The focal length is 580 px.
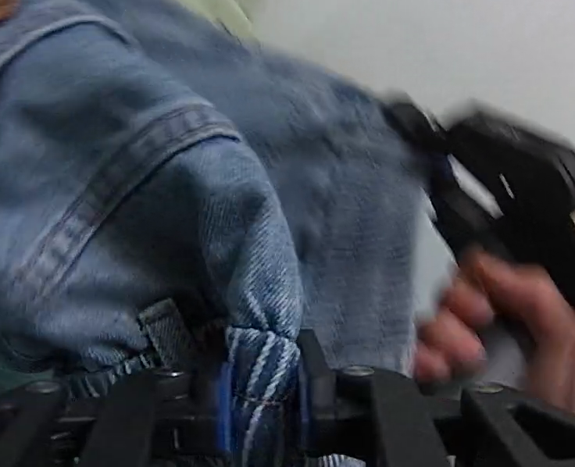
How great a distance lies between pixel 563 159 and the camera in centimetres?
22.5

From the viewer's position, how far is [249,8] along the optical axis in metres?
1.126

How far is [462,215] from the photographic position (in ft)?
0.950

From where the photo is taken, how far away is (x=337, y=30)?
1.297 metres

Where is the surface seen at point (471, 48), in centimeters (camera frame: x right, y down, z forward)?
(34.0, -33.5, 99.3)

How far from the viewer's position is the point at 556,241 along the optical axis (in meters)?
0.240

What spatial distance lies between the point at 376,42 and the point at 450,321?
103.8 centimetres

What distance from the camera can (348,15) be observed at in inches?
50.95

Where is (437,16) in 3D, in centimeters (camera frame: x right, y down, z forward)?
(30.6, -43.5, 108.9)

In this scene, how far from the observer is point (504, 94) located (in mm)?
905

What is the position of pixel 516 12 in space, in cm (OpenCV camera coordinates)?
(42.4, -40.0, 95.7)

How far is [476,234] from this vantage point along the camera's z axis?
282mm

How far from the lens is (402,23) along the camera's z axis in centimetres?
115.1
